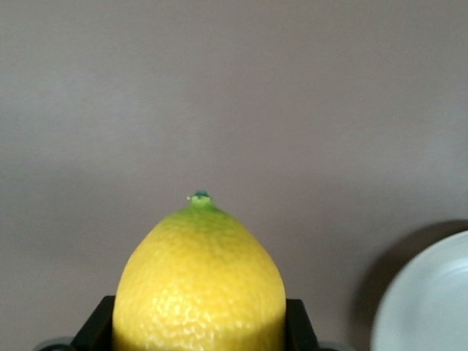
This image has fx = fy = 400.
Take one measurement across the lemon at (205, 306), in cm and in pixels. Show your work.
Real span ≈ 5.6 cm
Edge pixels: (114, 305), (284, 307)
Span in pixels = √((284 − 114)² + (307 − 305)²) = 170 px
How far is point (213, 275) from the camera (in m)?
0.124
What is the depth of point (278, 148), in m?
0.349
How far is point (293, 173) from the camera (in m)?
0.349
